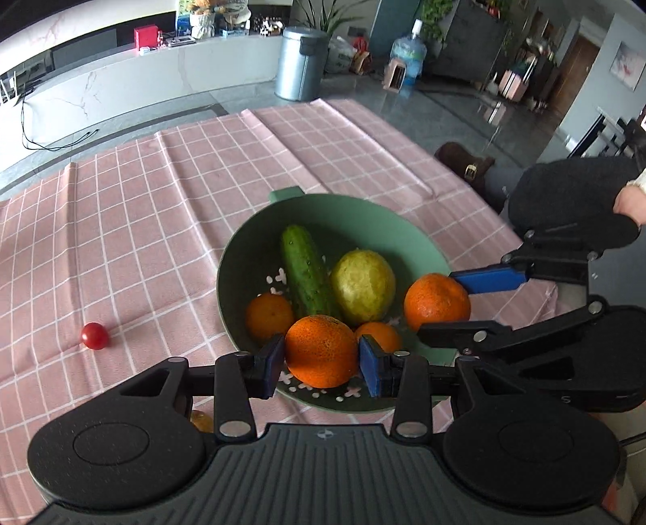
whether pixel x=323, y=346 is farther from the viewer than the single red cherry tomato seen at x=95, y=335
no

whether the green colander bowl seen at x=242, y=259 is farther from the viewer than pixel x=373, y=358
yes

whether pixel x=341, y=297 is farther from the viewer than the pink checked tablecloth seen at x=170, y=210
no

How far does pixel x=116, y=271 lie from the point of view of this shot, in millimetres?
267

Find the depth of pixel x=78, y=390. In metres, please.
0.189

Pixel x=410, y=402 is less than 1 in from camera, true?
no

